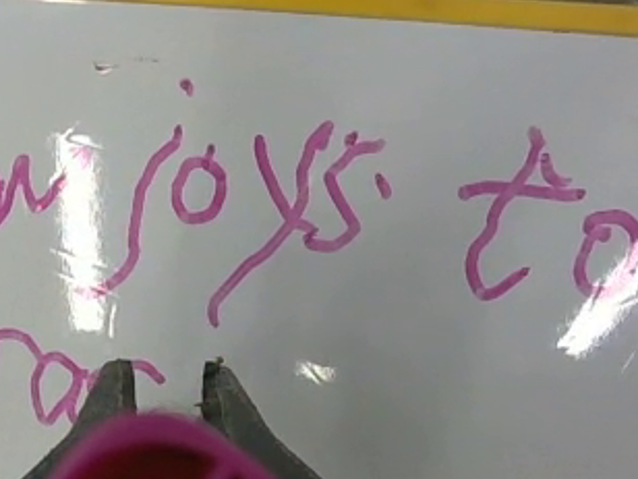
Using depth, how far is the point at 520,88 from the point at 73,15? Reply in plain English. As the crow flies, the point at 520,88 to the point at 73,15 is 99 millimeters.
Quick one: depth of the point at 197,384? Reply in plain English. The camera is separated from the point at 197,384 by 195 millimeters.
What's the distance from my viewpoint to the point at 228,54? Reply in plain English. The z-distance from the camera to the point at 228,54 is 181 millimeters.
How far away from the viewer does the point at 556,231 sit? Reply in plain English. The camera is separated from the point at 556,231 by 181 millimeters.
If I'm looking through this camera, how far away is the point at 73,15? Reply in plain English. Looking through the camera, the point at 73,15 is about 182 millimeters away.
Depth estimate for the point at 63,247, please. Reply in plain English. The point at 63,247 is at a depth of 194 millimeters.
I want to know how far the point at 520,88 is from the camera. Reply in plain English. The distance between the camera and the point at 520,88 comes out to 178 millimeters.
